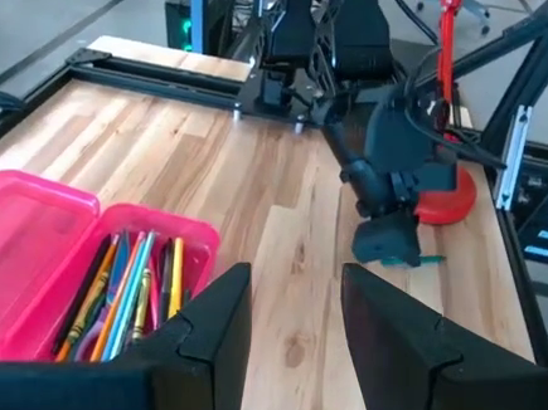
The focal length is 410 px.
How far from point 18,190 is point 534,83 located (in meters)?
0.713

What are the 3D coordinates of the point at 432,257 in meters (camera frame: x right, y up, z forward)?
(0.200, -0.066, 0.517)

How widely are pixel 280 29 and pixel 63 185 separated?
14.31 inches

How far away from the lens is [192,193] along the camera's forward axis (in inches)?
21.69

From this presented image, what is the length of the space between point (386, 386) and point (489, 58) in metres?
0.613

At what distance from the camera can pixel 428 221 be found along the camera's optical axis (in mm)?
558

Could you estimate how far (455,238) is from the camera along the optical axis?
1.801 feet

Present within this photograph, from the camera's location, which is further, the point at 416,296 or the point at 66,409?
the point at 416,296

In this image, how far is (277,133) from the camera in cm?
67.6

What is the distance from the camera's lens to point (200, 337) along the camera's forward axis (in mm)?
66

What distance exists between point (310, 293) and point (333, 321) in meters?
0.040

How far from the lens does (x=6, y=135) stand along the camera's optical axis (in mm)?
594

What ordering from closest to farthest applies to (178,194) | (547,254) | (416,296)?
1. (416,296)
2. (178,194)
3. (547,254)

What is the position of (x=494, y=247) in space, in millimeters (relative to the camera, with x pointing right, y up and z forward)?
(293, -56, 546)

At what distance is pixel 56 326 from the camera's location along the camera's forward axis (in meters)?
0.392

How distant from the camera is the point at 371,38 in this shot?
0.413 m

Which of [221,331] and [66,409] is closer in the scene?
[66,409]

